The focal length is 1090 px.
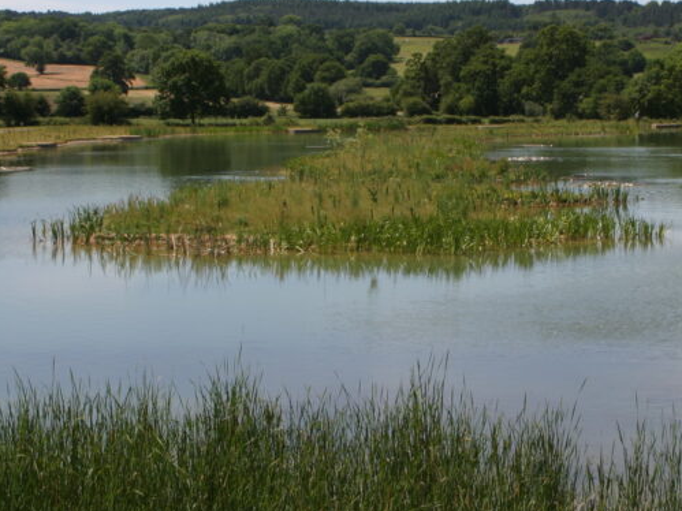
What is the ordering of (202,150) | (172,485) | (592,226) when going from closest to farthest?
(172,485) → (592,226) → (202,150)

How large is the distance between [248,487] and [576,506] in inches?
77.9

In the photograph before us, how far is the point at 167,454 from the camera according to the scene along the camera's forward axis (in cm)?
671

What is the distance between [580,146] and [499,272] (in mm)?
43805

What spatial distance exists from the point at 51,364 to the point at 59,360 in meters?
0.10

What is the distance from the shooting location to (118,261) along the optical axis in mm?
20043

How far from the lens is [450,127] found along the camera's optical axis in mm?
77529

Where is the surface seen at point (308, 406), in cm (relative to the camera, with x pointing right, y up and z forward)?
(-27, -128, 930)

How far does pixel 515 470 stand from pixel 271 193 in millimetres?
18315

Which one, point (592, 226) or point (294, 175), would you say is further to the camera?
point (294, 175)

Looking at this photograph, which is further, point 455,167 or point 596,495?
point 455,167

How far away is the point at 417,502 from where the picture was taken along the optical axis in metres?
6.55

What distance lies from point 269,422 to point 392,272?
1091 centimetres

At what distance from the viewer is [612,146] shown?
196ft

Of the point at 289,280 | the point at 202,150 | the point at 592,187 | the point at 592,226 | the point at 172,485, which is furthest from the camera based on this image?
the point at 202,150

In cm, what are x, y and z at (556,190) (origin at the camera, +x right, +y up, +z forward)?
(550, 166, 2747)

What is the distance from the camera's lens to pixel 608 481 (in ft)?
22.1

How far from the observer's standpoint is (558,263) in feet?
62.5

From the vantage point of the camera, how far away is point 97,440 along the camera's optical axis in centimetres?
739

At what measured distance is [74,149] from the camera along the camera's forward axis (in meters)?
59.9

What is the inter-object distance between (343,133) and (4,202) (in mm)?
43245

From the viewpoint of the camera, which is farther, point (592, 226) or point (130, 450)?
point (592, 226)

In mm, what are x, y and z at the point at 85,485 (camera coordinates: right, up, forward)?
(-1462, -1323, 6417)
